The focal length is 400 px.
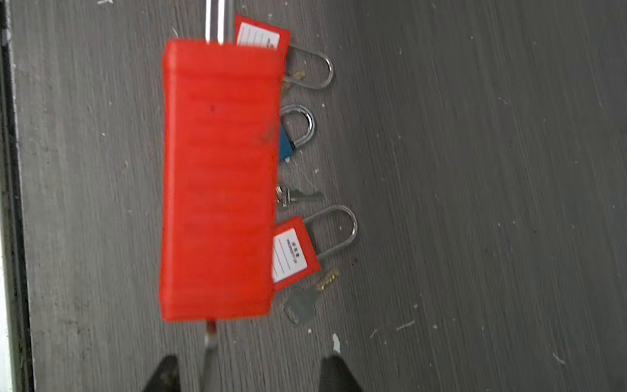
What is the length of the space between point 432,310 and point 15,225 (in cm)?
31.6

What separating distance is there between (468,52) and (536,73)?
69 mm

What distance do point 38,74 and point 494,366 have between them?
40.9 centimetres

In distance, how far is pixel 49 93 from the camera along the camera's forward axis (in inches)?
10.18

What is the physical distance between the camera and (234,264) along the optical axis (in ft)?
0.227

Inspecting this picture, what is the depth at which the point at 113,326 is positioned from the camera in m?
0.270

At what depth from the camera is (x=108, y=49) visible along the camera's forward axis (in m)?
0.271

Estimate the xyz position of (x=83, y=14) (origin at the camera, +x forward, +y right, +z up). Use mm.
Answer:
(266, -173, 127)

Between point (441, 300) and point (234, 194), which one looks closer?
point (234, 194)

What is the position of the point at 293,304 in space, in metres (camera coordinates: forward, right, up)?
(0.308, -0.018, -0.074)

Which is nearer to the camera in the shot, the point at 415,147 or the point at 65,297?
the point at 65,297

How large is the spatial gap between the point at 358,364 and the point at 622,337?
24.0cm

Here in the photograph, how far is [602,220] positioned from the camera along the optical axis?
15.72 inches

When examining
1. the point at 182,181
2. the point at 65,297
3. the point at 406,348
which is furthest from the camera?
the point at 406,348

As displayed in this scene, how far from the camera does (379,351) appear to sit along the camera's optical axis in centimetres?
32.9

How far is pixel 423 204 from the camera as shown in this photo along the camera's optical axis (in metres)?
0.345

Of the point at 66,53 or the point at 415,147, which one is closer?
the point at 66,53

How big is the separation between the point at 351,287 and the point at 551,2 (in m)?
0.315

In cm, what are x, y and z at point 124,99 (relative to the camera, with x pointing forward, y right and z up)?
(27.4, -14.1, 6.7)

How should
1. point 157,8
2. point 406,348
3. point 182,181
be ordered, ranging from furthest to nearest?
point 406,348 → point 157,8 → point 182,181

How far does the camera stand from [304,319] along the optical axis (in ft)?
1.021

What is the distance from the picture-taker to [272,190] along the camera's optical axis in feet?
0.226

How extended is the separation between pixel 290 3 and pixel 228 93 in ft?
0.938
